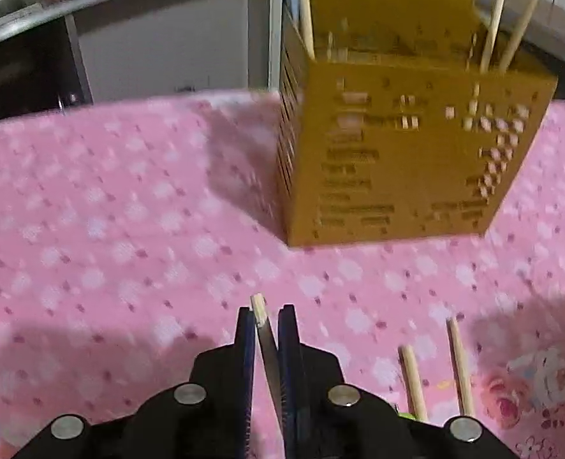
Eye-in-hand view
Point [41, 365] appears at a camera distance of 180mm.
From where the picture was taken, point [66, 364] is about 183mm away.
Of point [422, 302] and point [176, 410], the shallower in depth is point [176, 410].
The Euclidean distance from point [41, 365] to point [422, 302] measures 226mm.
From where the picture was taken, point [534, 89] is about 178mm away.
